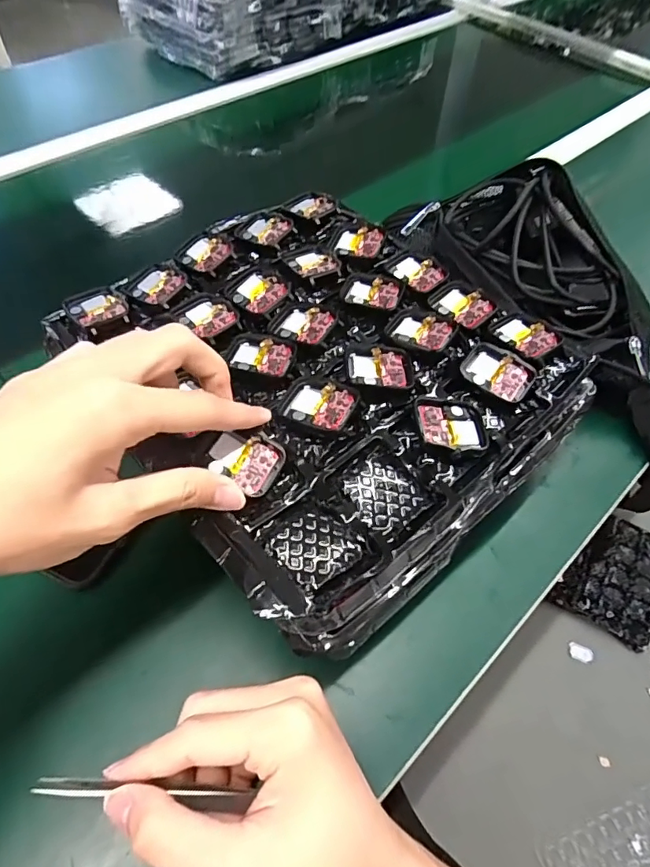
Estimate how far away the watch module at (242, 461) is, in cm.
27.0
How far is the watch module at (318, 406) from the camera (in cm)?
29.1
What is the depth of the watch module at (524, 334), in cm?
33.4
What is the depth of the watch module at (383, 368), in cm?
31.3
